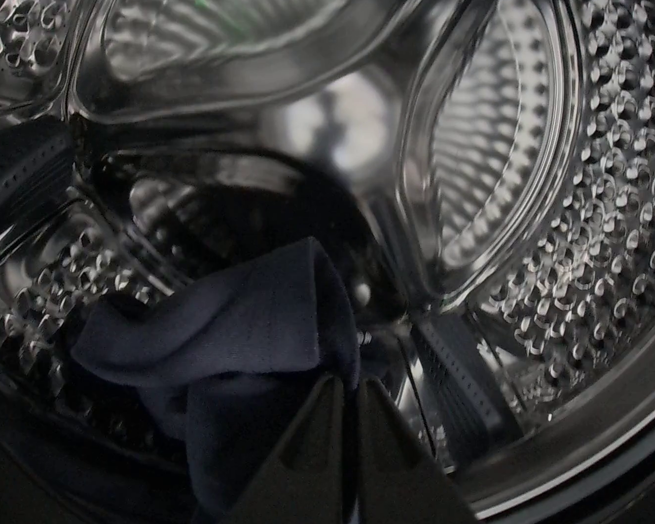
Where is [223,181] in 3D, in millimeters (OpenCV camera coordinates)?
(-86, -65, 196)

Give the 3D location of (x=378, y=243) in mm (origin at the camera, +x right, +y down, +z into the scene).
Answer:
(47, -17, 232)

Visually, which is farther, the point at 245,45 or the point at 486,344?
the point at 486,344

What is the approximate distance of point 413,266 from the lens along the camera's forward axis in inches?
10.14

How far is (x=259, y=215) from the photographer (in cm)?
23.1

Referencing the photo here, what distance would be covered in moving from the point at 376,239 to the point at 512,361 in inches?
7.19

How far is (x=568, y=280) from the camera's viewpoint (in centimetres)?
18.0

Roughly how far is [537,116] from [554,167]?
5.8 centimetres

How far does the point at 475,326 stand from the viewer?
259mm

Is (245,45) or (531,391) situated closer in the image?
(245,45)

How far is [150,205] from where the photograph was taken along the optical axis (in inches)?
8.96

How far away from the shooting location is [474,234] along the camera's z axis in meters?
0.27

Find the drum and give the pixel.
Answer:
(621,119)

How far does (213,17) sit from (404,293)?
31.3 centimetres

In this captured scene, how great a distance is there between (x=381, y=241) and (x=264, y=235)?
0.11m

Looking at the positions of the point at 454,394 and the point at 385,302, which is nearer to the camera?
the point at 454,394

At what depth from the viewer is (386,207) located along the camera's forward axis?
0.21 metres

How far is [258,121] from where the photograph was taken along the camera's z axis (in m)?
0.16
